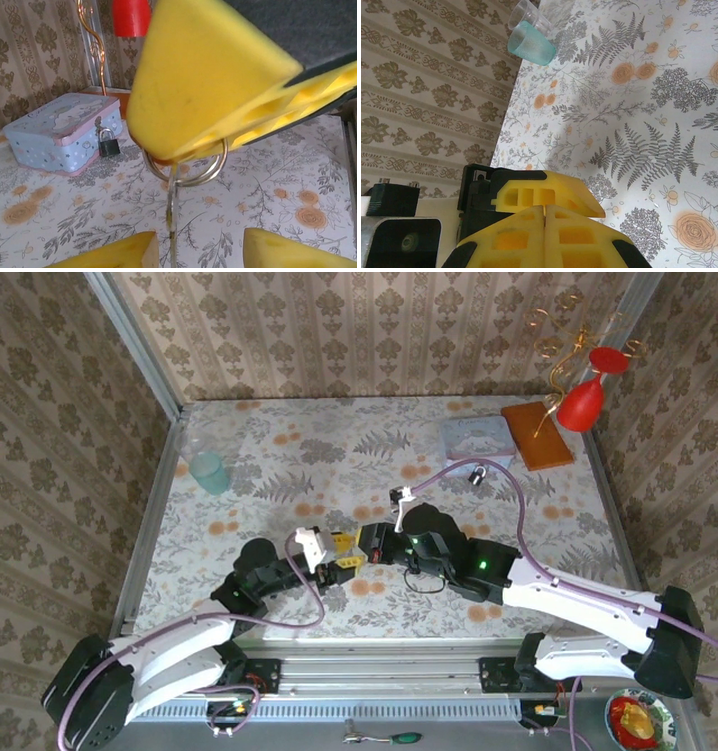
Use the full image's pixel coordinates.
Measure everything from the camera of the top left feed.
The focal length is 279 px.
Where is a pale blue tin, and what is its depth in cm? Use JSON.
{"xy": [60, 131], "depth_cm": 43.8}
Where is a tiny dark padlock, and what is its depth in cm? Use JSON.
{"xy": [108, 141], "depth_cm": 49.8}
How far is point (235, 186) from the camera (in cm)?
42.6
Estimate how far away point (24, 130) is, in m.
0.440
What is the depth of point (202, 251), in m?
0.326
